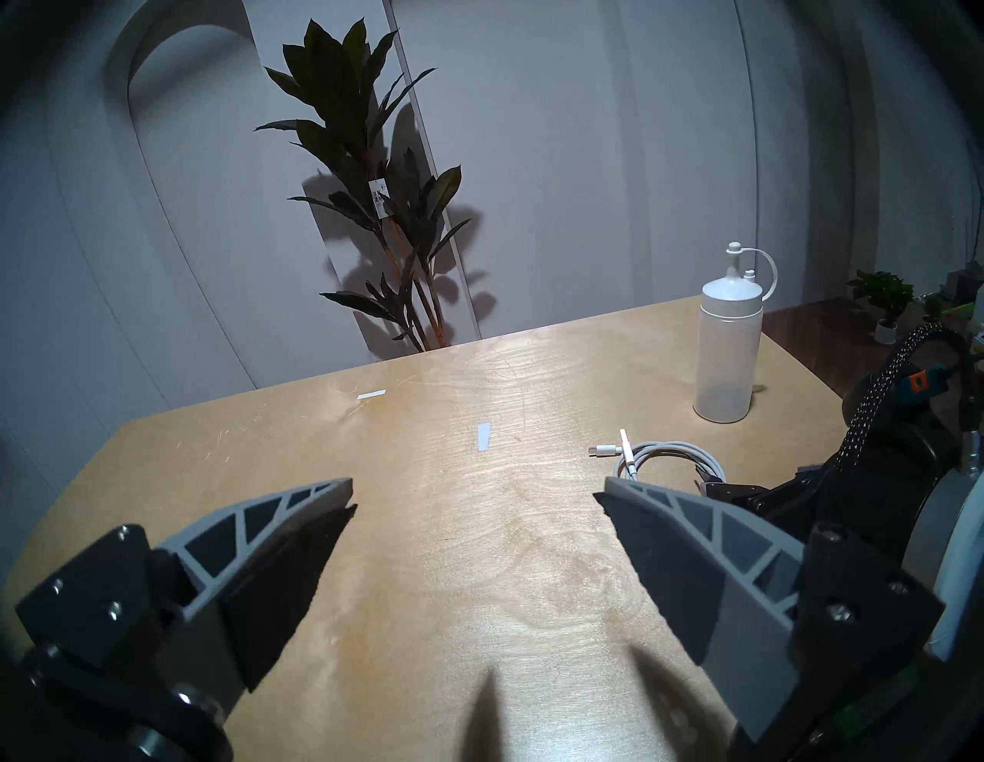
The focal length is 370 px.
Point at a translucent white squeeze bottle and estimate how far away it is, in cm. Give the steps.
Position in the image: (728, 356)
Edges: (699, 326), (760, 339)
Apparent span = sqrt((760 - 699)^2 + (339 - 326)^2) = 62 px
Real span: about 5.2 cm
Depth = focal length * real span / apparent span = 370 * 5.2 / 62 = 31.0 cm
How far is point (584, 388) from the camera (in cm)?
43.2
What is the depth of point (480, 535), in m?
0.302
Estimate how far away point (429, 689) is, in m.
0.210
